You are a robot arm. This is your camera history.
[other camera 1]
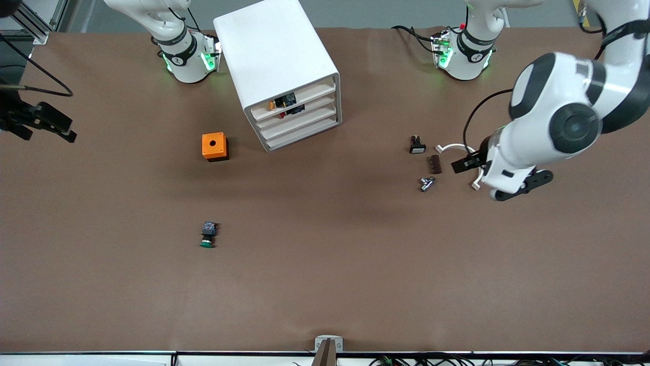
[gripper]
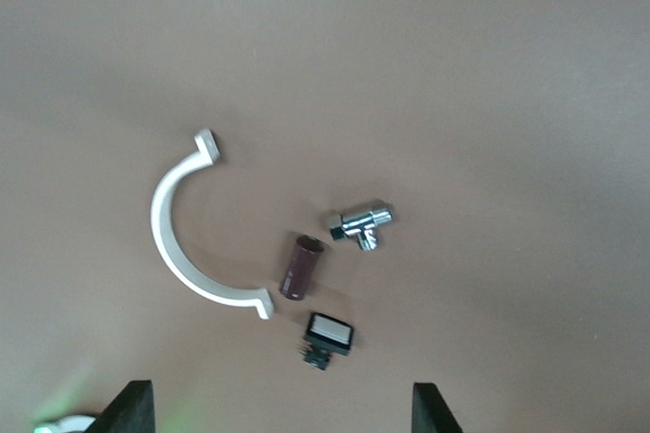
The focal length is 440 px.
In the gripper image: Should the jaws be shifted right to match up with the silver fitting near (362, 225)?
Yes.
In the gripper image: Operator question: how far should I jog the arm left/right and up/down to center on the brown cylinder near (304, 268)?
0.004 m to the right and 0.012 m up should do it.
